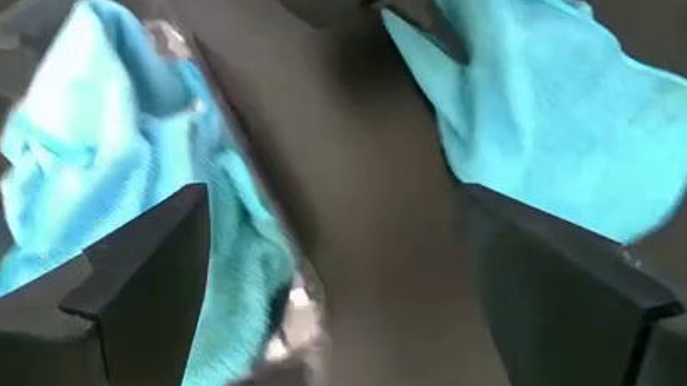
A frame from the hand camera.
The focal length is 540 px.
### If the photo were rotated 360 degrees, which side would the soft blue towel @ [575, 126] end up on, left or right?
right

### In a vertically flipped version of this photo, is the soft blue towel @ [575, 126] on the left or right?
right

